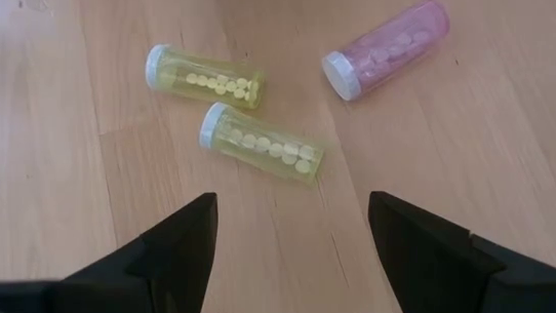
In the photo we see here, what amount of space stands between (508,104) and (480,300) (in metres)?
0.146

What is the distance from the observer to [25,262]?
0.200 metres

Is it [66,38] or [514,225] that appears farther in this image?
[66,38]

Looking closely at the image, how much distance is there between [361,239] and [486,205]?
0.209 ft

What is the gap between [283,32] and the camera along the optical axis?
0.645 ft

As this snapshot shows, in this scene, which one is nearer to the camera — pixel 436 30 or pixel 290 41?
pixel 436 30

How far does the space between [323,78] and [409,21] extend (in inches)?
2.04

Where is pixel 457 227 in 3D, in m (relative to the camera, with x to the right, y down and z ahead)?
(0.043, 0.017, 0.080)

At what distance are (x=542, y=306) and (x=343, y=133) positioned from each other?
0.449ft

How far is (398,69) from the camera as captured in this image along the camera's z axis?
173 millimetres

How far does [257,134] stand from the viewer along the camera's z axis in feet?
0.566

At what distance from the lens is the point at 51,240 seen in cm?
20.0

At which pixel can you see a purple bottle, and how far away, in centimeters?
(388, 47), 16.3 centimeters

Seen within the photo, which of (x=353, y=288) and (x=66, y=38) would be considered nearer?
(x=353, y=288)

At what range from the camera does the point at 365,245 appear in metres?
0.172

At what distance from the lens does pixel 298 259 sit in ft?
0.579

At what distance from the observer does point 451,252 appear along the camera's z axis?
6.9 centimetres

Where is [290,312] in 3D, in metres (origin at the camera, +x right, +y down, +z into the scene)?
(0.007, 0.081, 0.173)
